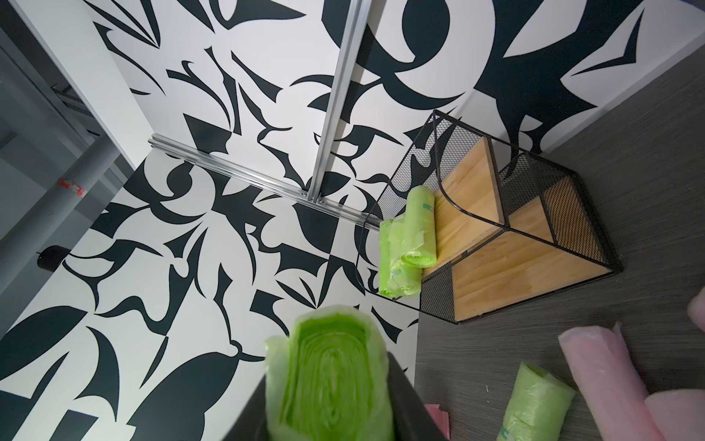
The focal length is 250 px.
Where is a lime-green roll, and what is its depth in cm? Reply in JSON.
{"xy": [419, 224], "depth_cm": 40.2}
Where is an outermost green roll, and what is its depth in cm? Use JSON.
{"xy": [405, 274], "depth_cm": 40.3}
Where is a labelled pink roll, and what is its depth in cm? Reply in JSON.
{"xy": [613, 389], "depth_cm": 24.1}
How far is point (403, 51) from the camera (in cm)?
41.5
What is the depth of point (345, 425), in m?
0.07
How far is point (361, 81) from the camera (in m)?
0.47
